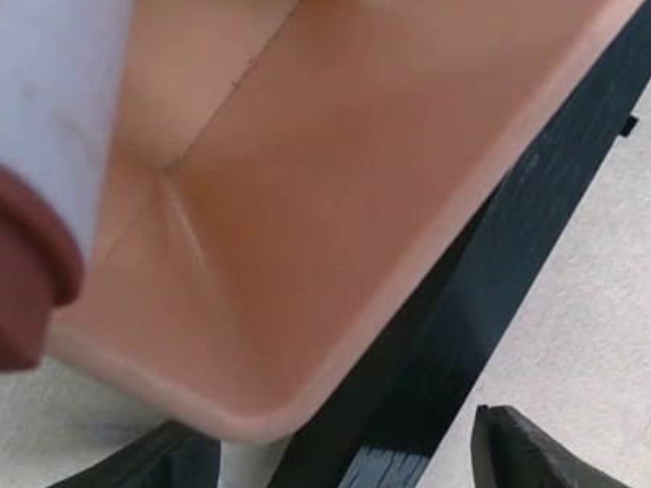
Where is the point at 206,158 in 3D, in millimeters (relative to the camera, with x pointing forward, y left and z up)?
(116, 19, 14)

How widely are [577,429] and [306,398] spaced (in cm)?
15.1

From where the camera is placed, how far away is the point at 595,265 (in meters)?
0.168

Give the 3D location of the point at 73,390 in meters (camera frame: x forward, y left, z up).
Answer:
(0.140, 0.050, -0.030)

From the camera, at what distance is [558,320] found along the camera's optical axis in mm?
169

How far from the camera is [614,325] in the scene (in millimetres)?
175

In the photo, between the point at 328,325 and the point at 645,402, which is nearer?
the point at 328,325

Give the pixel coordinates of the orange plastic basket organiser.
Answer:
[367,122]

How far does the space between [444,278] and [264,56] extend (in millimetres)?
53

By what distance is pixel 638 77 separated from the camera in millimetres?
135

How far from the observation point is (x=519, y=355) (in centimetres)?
16.9

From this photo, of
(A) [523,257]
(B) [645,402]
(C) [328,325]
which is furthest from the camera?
(B) [645,402]

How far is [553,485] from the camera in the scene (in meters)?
0.093

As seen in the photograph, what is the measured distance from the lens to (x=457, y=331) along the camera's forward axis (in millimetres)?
138

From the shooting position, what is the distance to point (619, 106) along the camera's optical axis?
135 millimetres

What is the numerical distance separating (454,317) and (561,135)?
0.135ft

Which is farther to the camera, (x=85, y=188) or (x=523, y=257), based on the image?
(x=523, y=257)
